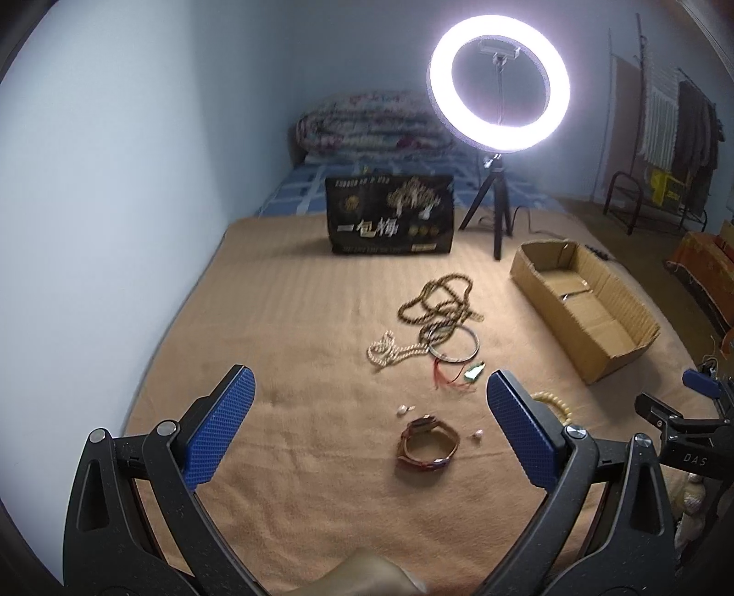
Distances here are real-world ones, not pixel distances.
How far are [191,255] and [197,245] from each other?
31mm

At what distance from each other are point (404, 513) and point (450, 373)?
0.179m

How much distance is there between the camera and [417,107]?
40.25 inches

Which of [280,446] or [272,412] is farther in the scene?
[272,412]

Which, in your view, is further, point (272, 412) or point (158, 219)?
point (158, 219)

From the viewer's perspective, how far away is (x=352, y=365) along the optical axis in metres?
0.349

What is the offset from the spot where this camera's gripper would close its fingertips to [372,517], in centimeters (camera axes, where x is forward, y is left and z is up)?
(7.3, -0.5, -18.3)

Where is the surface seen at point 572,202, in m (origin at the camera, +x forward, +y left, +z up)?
(1.687, -1.576, 0.662)

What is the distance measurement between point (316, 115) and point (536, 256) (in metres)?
1.035

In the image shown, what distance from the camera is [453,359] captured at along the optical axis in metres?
0.346

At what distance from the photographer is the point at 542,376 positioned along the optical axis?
30.7cm

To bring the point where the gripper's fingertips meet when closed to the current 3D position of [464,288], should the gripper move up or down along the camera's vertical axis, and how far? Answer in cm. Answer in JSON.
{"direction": "up", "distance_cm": 3.5}

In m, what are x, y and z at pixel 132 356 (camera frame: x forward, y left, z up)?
(0.310, 0.359, -0.103)

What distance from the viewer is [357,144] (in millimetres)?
1136

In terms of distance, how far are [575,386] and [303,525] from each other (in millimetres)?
363

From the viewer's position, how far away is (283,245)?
0.585 m

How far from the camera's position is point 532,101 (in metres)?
0.361

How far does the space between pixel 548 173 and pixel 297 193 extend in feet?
5.994

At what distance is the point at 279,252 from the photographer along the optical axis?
567 mm

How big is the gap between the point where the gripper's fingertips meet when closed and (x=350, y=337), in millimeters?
259

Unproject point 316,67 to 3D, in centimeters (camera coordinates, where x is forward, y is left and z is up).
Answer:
(120.8, 28.8, 124.4)

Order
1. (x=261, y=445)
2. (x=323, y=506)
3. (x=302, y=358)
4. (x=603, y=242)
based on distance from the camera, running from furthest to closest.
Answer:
(x=603, y=242) > (x=302, y=358) > (x=261, y=445) > (x=323, y=506)

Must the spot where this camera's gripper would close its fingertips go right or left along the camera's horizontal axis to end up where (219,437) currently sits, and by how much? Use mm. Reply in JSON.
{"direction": "left", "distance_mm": 50}

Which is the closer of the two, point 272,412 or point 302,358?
point 272,412

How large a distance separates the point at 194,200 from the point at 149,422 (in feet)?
1.430

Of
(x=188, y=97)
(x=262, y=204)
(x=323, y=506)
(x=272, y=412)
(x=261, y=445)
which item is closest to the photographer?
(x=323, y=506)

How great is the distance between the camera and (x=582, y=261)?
17.21 inches
